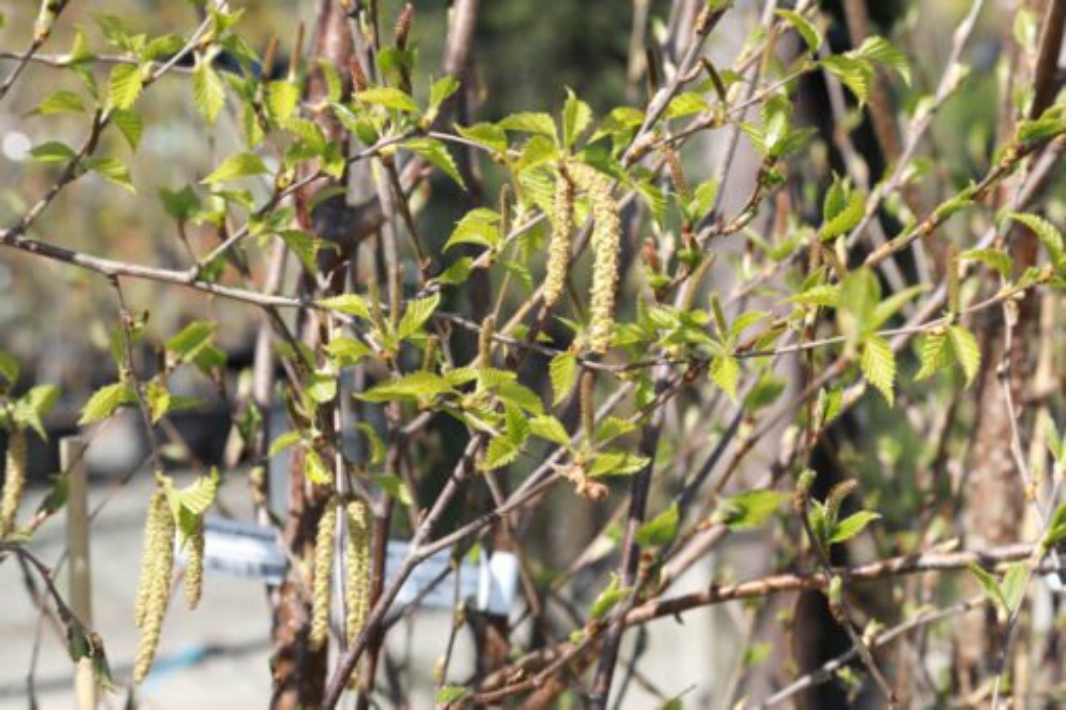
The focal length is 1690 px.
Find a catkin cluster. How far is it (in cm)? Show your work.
Pixel: (153, 581)
Edges: (143, 679), (161, 491)
Apparent size = √((161 - 143)² + (679 - 491)²) = 189 px
Physical size ≈ 6.0 cm
Distance = focal length · physical size / apparent size = 1690 · 6.0 / 189 = 53.7 cm
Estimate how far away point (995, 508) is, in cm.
84.4
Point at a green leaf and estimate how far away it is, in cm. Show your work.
Pixel: (408, 387)
Edges: (356, 395), (450, 385)
Apparent size = √((450 - 356)² + (395 - 385)²) = 95 px
Physical size ≈ 2.7 cm
Distance = focal length · physical size / apparent size = 1690 · 2.7 / 95 = 48.0 cm
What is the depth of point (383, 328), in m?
0.51
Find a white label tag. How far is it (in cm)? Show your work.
Pixel: (270, 569)
Edges: (178, 552), (517, 585)
Apparent size = √((517 - 178)² + (585 - 552)²) = 341 px
Physical size ≈ 13.1 cm
Distance = focal length · physical size / apparent size = 1690 · 13.1 / 341 = 64.9 cm
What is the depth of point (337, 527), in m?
0.54
